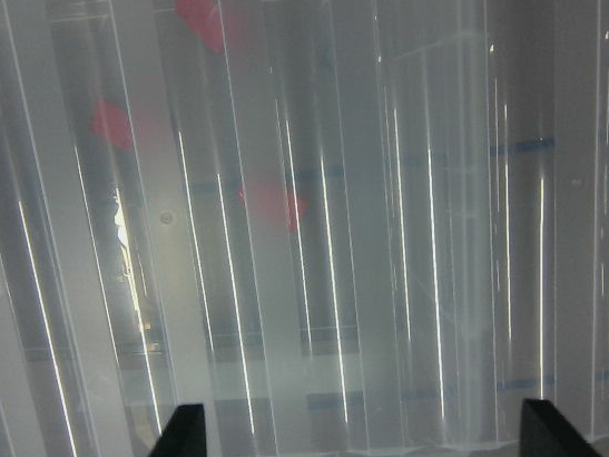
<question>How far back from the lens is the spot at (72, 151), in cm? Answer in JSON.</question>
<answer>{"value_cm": 32.1}</answer>
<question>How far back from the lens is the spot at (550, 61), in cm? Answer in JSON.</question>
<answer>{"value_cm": 44.7}</answer>
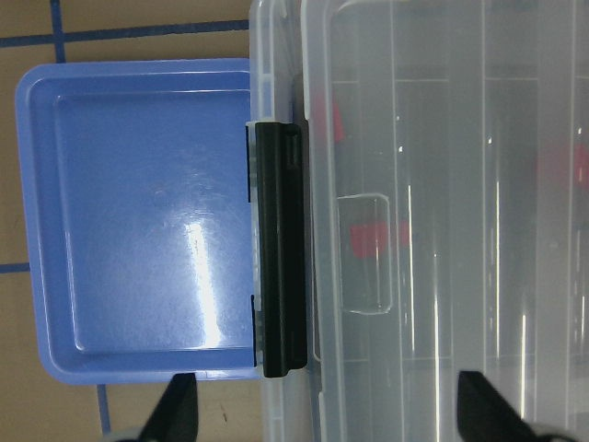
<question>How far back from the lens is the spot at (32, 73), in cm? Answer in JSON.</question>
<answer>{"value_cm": 42.1}</answer>
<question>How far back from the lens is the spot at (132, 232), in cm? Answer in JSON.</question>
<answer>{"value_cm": 46.2}</answer>
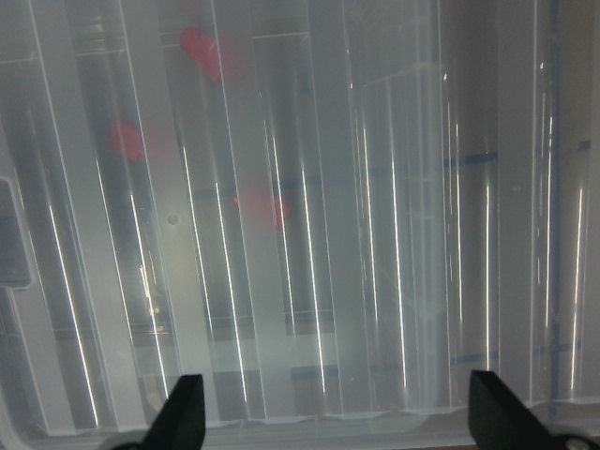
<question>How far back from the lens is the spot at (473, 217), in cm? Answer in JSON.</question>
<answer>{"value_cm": 48.8}</answer>
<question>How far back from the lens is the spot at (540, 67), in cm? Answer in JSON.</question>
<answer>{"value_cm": 45.3}</answer>
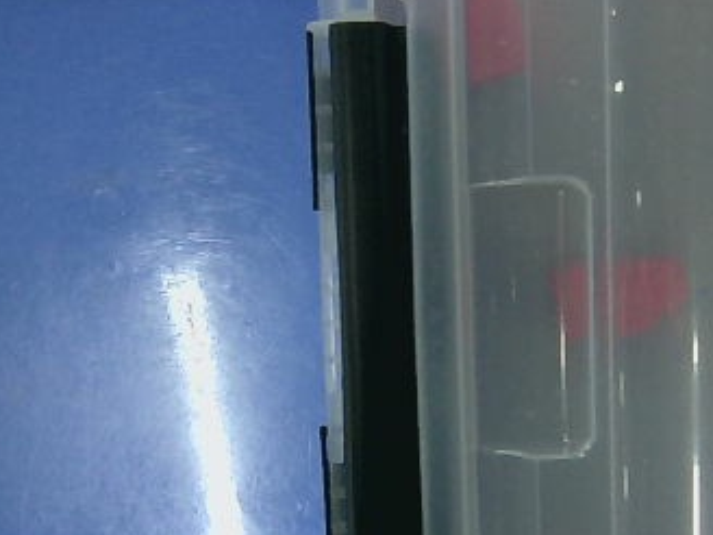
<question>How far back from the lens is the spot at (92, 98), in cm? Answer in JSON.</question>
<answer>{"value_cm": 46.8}</answer>
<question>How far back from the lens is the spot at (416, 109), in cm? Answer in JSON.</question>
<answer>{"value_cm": 29.8}</answer>
